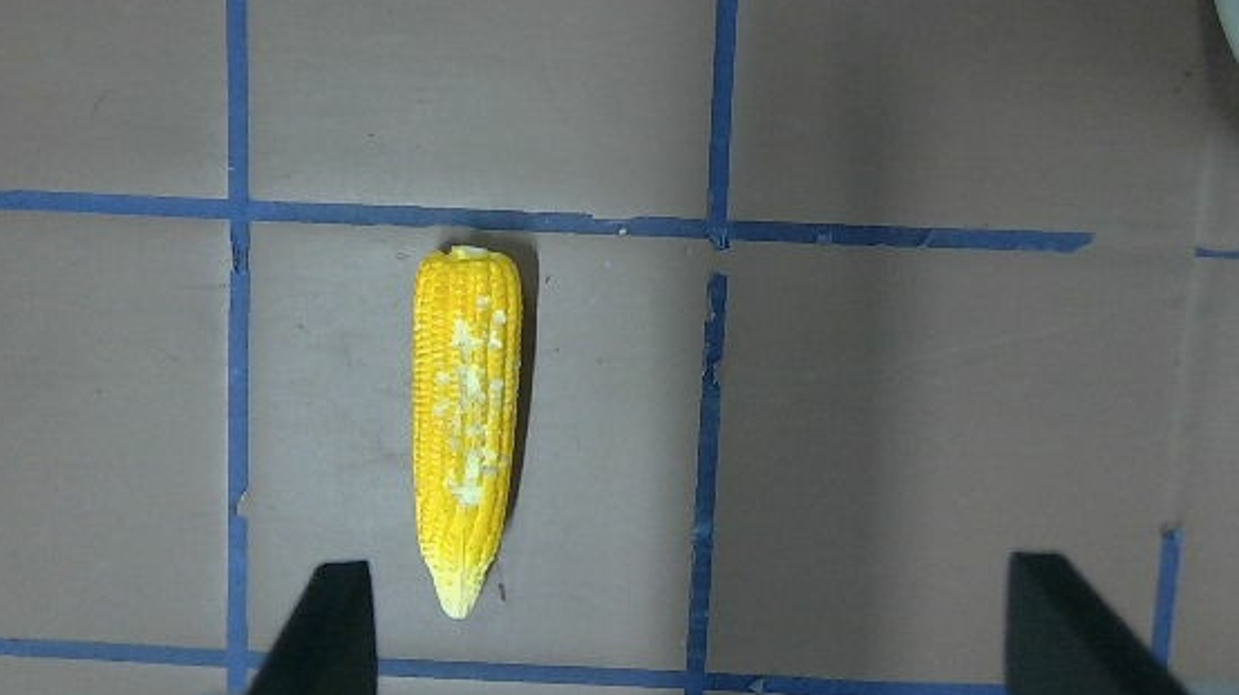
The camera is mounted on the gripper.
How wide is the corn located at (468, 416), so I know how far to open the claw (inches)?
1.9 inches, roughly.
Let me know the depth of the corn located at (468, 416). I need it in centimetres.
That's 48.1 centimetres.
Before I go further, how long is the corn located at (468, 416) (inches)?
About 7.3 inches.
